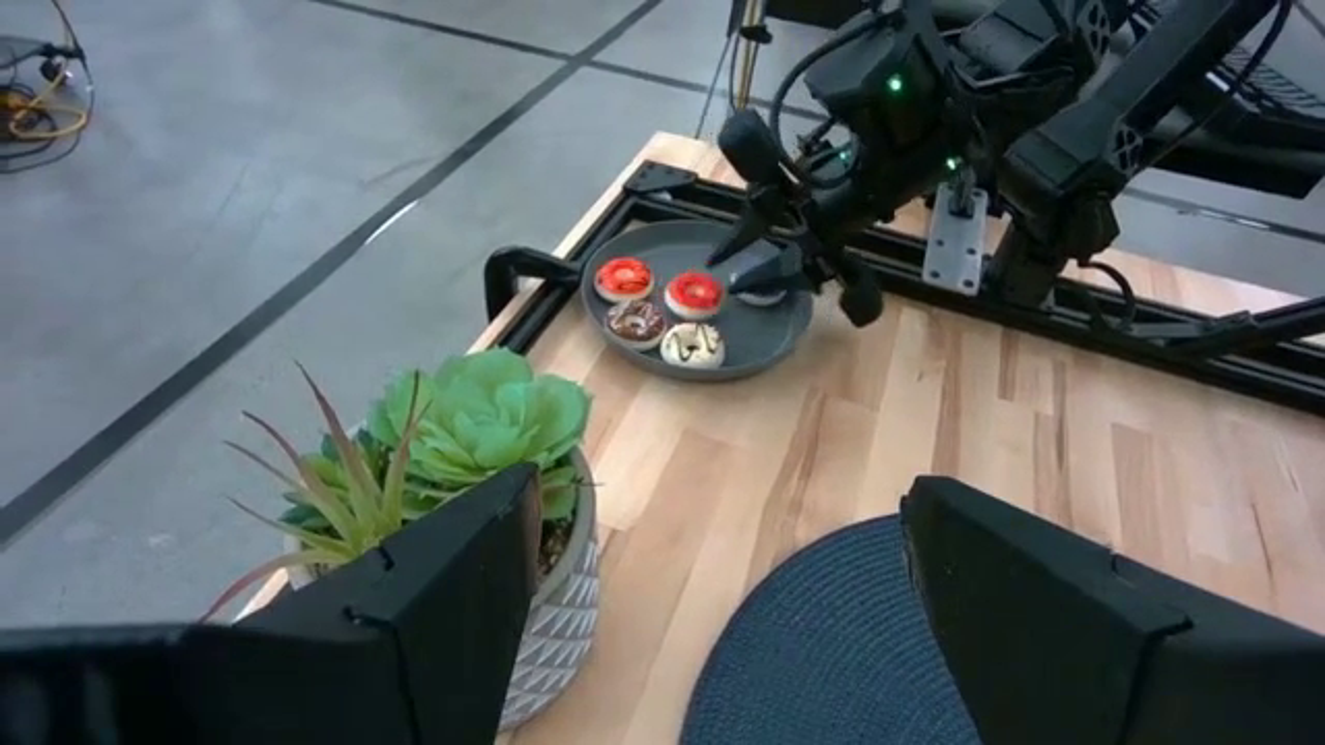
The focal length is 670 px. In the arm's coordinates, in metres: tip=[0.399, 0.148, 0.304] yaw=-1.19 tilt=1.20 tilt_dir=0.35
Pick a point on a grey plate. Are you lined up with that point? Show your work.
Grey plate: pixel (777, 344)
Spot straight below the gripper: below the image
Offset right in the image ≈ 0.094 m
Offset up in the image ≈ 0.362 m
Image right, in the arm's axes = (cos(yaw), sin(yaw)) = (cos(-1.19), sin(-1.19)) = (0.372, -0.928)
Image up, in the arm's axes = (-sin(yaw), cos(yaw)) = (0.928, 0.372)
Move = offset right × image right + offset up × image up = 0.094 × (0.372, -0.928) + 0.362 × (0.928, 0.372) = (0.371, 0.047) m
New position = tip + move = (0.399, 0.148) + (0.371, 0.047) = (0.770, 0.195) m
Distance to move = √(0.371² + 0.047²) = 0.374 m
Lined up (within 0.02 m)? 0.374 ≥ 0.02, so no
